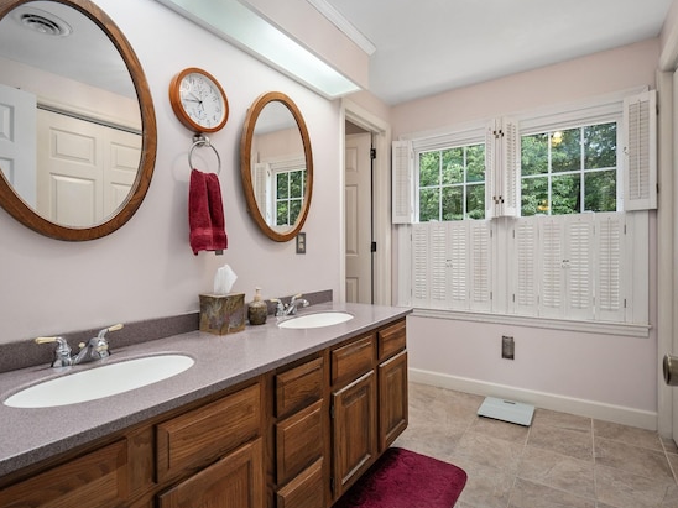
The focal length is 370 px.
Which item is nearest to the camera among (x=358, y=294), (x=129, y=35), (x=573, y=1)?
(x=129, y=35)

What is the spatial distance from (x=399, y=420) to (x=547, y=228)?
1750 mm

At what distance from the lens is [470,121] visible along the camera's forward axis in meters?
3.03

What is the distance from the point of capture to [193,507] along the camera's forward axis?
3.18ft

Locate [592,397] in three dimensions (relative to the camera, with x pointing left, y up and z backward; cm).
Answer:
(-176, -100, -261)

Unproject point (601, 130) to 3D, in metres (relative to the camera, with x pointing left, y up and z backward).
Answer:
(-1.83, 0.86, -2.62)

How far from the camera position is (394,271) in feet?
11.2

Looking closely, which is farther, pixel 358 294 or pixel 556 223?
pixel 358 294

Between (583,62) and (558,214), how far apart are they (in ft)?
3.47

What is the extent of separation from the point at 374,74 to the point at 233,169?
5.13ft

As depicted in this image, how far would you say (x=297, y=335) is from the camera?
61.3 inches

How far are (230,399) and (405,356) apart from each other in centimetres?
129

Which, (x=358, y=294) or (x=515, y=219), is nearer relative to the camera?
(x=515, y=219)

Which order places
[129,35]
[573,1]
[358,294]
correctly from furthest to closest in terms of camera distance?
[358,294]
[573,1]
[129,35]

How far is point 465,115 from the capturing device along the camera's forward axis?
3064 millimetres

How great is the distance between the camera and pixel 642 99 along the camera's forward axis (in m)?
2.37

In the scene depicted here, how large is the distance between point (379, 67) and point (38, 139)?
2200 mm

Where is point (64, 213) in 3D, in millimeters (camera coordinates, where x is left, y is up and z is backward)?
(899, 133, -1223)

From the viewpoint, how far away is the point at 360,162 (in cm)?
340

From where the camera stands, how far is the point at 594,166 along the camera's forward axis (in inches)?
104

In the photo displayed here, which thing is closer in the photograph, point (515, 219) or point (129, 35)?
point (129, 35)

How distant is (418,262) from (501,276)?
0.68 m

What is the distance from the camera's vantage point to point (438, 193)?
3256mm
